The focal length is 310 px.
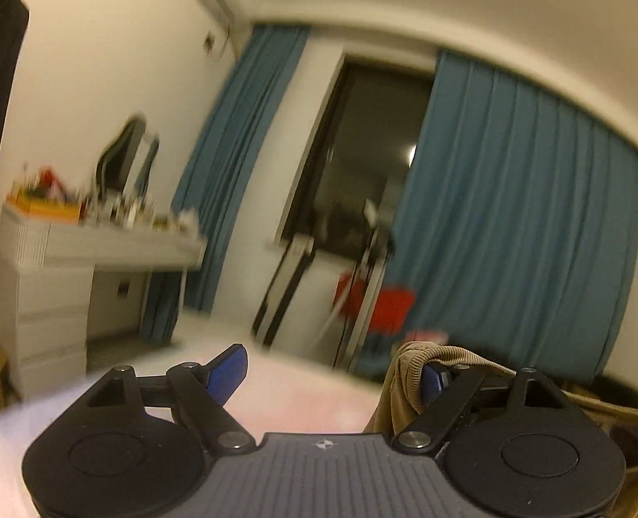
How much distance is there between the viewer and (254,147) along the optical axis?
5.760 feet

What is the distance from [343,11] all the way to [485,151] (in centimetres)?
123.9

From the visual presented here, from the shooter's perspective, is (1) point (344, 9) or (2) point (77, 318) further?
(1) point (344, 9)

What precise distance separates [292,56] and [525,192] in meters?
1.643

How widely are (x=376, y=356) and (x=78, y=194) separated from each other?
1.583 meters

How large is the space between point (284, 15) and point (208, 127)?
920mm

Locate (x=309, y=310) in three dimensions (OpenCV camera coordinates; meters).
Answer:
(-0.057, 0.292, 1.752)

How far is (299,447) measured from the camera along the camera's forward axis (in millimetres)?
57

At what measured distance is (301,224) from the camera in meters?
1.918

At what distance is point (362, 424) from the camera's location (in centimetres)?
52.9

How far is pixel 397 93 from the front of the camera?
1.779m

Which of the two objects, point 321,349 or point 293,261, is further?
point 321,349

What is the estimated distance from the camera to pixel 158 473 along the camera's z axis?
1.68 inches

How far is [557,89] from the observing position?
4.191 feet

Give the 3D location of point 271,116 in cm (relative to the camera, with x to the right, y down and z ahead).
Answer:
(-29.3, -87.2, 175.2)

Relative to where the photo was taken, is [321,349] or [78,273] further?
[321,349]

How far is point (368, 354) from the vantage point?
1.524 m
